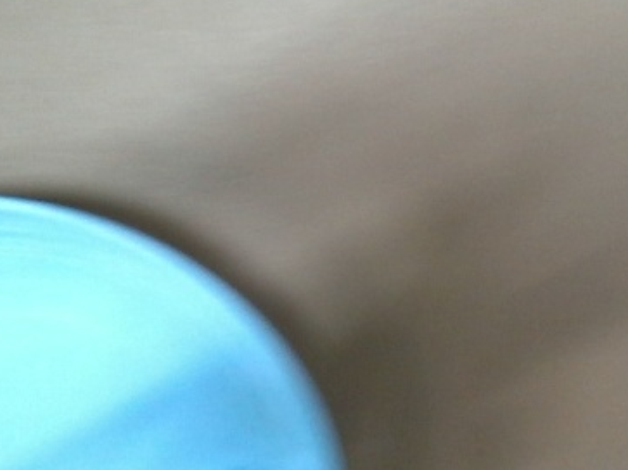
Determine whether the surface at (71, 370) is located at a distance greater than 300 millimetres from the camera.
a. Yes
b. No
b.
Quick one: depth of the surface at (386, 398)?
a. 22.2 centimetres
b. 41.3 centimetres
a.
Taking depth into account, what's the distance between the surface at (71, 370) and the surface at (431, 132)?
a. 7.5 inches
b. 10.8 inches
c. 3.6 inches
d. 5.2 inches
d.
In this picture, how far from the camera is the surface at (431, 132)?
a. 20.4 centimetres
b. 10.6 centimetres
a.
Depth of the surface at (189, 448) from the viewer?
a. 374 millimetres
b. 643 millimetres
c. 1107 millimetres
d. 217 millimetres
d.
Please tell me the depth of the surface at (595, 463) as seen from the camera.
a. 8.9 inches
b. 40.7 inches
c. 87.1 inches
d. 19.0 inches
a.
